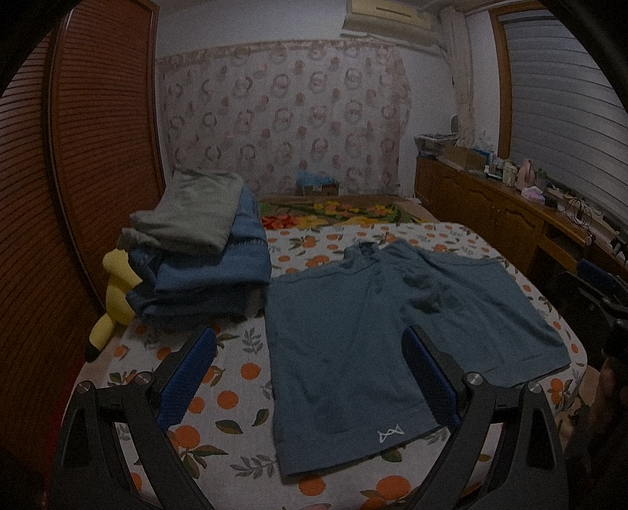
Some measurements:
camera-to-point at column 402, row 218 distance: 124.8 cm.
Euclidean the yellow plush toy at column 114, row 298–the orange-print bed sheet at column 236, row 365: 52.3 cm.
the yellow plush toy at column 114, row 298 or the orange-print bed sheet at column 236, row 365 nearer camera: The orange-print bed sheet.
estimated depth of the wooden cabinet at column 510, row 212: 103.3 cm.
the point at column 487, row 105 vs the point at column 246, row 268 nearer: The point at column 246, row 268.
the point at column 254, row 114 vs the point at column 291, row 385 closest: The point at column 291, row 385.
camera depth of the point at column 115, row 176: 68.6 cm.
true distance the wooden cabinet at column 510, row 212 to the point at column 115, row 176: 198.4 cm.
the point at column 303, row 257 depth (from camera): 41.8 cm.
